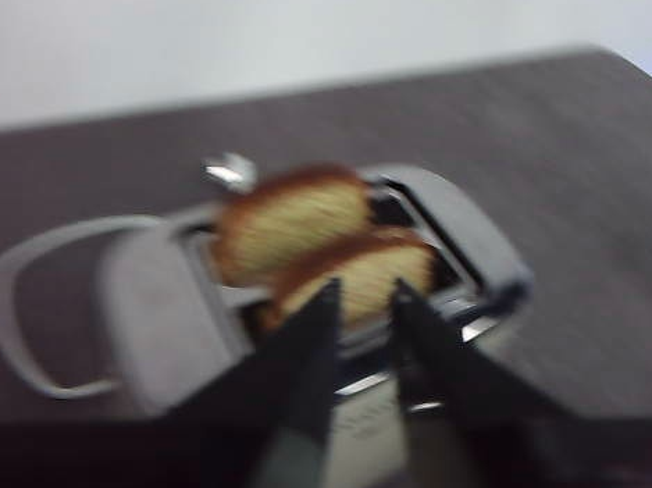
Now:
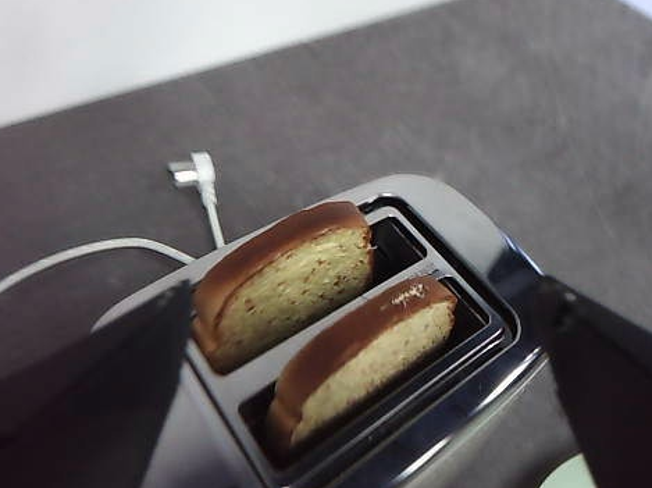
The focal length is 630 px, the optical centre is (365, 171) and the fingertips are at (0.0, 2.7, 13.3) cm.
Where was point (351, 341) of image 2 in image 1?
[329, 257]
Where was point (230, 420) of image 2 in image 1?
[219, 310]
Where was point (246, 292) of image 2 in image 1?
[253, 219]
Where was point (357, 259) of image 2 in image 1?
[357, 221]
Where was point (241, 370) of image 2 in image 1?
[245, 288]
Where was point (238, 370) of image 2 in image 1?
[243, 288]
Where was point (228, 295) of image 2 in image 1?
[240, 219]
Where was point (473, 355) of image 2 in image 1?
[444, 302]
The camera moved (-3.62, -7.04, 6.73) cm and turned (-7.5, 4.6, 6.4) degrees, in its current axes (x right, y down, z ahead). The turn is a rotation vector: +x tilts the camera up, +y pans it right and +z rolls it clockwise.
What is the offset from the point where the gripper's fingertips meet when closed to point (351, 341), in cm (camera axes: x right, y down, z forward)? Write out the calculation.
Match in image 1: (329, 257)
Lens distortion: small
Corrected for the turn = (329, 257) rotated by (7.5, -4.6, -6.4) degrees = (284, 181)
Shift in y = 181 - 341 = -160 px
Pixels from centre = 181 - 171 = 10 px
Depth = (focal length * move down - pixels from centre * move ahead) / shift = (630 * (-7.04) - 10 * 6.73) / (-160) = (-4435.2 - 67.3) / (-160) = -4502.5 / (-160) = 28.1 cm
Right of the camera = (x - centre x) * depth / focal length = (351 - 365) * 28.1 / 630 = -0.6 cm
Down from the camera = (y - centre y) * depth / focal length = (341 - 171) * 28.1 / 630 = 7.6 cm
Offset = (right, down, depth) - fingertips = (-0.6, 7.6, 28.1) - (0.0, 2.7, 13.3) = (-0.6, 4.9, 14.8) cm
Would the fingertips close on that exact spot? no
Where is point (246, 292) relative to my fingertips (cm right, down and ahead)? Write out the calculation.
Match in image 1: (253, 219)
Lens distortion: small
Corrected for the turn = (253, 219) rotated by (7.5, -4.6, -6.4) degrees = (202, 152)
Shift in y = 152 - 292 = -140 px
Pixels from centre = 152 - 171 = -19 px
Depth = (focal length * move down - pixels from centre * move ahead) / shift = (630 * (-7.04) - (-19) * 6.73) / (-140) = (-4435.2 - (-127.87)) / (-140) = -4307.33 / (-140) = 30.8 cm
Right of the camera = (x - centre x) * depth / focal length = (246 - 365) * 30.8 / 630 = -5.8 cm
Down from the camera = (y - centre y) * depth / focal length = (292 - 171) * 30.8 / 630 = 5.9 cm
Offset = (right, down, depth) - fingertips = (-5.8, 5.9, 30.8) - (0.0, 2.7, 13.3) = (-5.8, 3.2, 17.5) cm
Would the fingertips close on that exact spot? no
